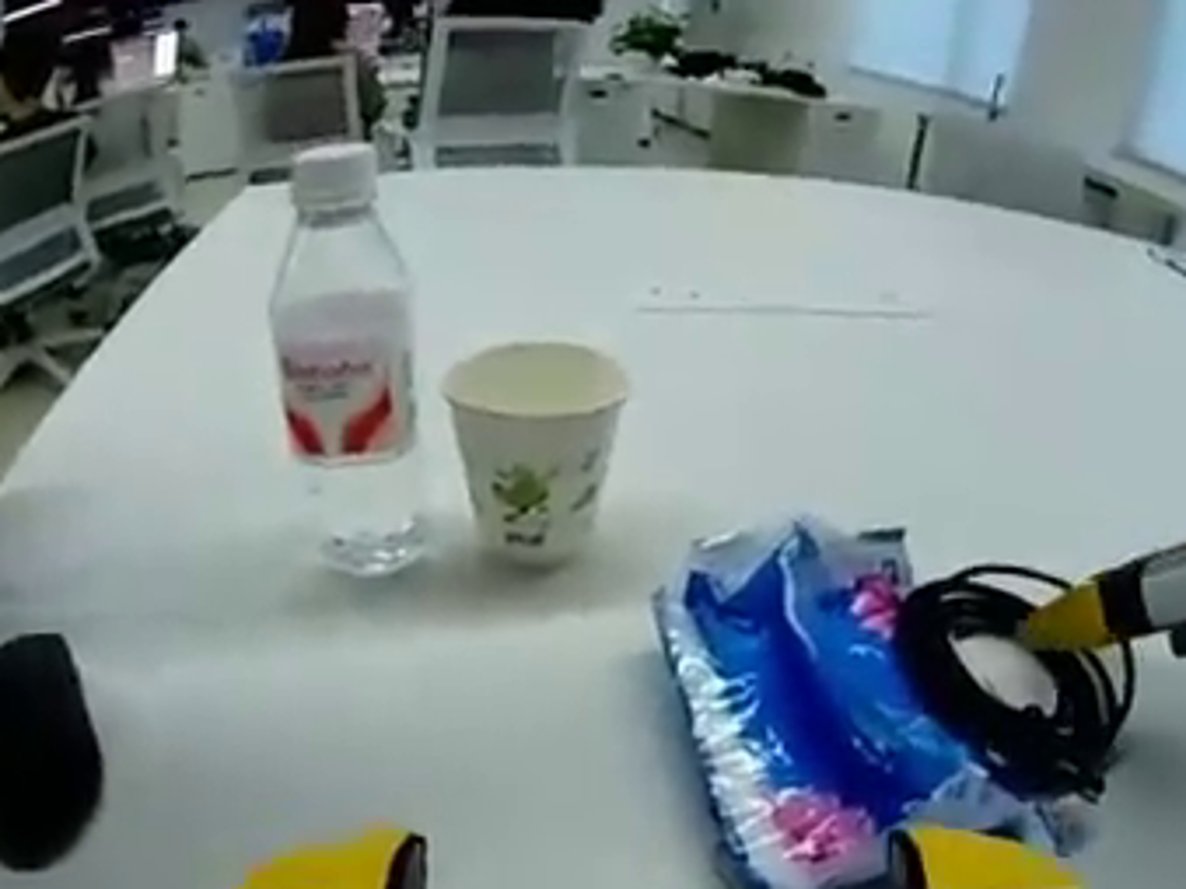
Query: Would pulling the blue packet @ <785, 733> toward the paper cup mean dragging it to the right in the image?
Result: No.
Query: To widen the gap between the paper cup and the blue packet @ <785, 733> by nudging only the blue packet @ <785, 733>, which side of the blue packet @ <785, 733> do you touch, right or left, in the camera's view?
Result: Left.
